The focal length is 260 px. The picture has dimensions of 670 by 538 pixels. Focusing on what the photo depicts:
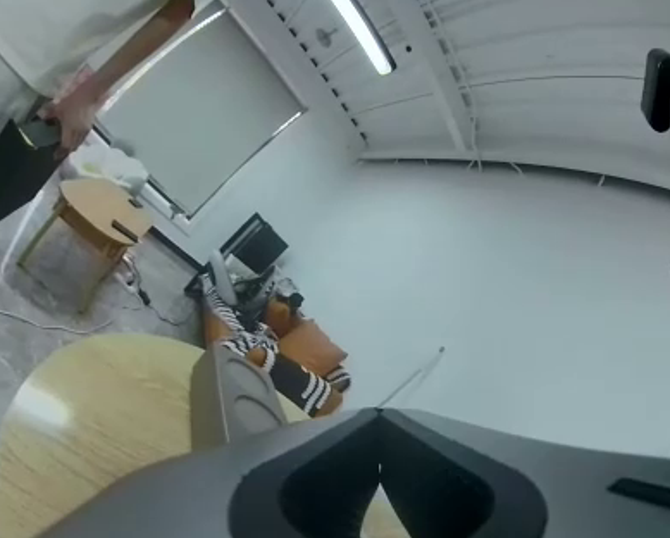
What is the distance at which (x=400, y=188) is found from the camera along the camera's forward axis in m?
2.67

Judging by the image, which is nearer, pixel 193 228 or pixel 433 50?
pixel 433 50

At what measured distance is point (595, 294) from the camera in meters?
0.93

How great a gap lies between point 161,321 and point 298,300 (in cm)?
103.3

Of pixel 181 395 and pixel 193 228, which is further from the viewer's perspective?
pixel 193 228

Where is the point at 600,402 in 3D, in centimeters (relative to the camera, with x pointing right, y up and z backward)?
(109.9, -56.7, -67.3)

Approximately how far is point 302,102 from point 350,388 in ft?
11.51

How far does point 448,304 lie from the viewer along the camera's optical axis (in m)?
1.49

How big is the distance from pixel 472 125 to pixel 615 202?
1348mm

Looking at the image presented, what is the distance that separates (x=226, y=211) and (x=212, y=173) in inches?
20.55

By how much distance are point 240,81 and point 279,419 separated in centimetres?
384.1

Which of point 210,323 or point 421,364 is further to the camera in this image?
point 210,323

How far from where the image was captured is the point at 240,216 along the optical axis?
3.40 m

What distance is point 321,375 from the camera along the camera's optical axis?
1523 mm

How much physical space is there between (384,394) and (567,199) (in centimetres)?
178.8

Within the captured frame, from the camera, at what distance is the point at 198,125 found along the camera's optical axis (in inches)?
115.38

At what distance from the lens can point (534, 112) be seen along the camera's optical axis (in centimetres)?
143.4

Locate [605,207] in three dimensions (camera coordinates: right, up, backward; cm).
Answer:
(169.3, 42.7, -111.1)

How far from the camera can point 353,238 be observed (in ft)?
8.54

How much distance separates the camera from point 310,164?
11.686 feet

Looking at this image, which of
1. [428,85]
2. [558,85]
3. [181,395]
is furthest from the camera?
[428,85]

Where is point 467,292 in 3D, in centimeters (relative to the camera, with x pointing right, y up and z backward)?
(80.4, -13.9, -144.6)

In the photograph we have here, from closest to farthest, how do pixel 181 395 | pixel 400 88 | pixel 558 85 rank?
pixel 181 395
pixel 558 85
pixel 400 88
